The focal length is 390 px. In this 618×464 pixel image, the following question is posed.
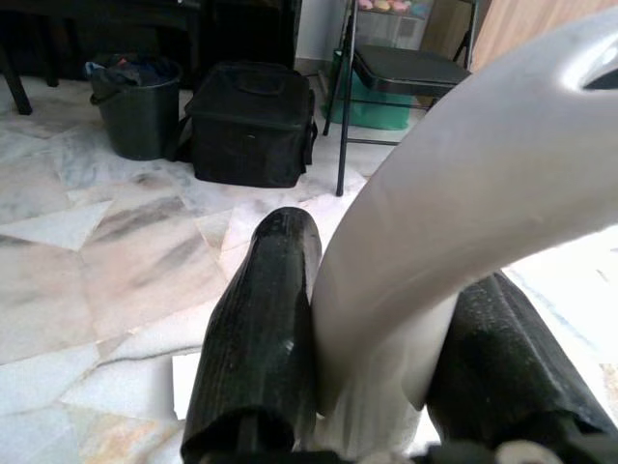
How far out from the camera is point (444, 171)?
72mm

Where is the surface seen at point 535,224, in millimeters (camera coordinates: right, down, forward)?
(39, 0, 65)

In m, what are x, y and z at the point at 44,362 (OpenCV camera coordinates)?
(-0.531, 0.276, 0.774)

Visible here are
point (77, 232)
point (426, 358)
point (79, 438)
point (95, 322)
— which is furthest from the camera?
point (77, 232)

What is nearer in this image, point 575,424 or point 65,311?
point 575,424

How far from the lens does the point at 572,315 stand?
41.71 inches

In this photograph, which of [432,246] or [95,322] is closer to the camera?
[432,246]

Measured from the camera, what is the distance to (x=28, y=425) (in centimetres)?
69.2

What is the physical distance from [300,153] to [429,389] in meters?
1.218

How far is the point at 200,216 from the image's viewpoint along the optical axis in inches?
45.21

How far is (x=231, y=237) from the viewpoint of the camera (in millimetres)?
1102

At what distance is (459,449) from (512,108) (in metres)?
0.062

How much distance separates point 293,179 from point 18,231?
0.785 metres

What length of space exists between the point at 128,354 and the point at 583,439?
885 mm

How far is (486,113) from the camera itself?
70 mm

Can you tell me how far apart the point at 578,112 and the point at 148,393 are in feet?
2.813

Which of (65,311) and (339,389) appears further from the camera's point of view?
(65,311)

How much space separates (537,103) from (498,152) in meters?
0.010

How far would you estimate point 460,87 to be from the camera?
83 mm

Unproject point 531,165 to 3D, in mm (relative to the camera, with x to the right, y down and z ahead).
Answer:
(36, -10, 62)

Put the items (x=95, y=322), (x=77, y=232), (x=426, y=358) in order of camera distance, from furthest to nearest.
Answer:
(x=77, y=232) > (x=95, y=322) > (x=426, y=358)

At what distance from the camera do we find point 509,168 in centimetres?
6.4

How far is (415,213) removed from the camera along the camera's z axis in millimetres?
75
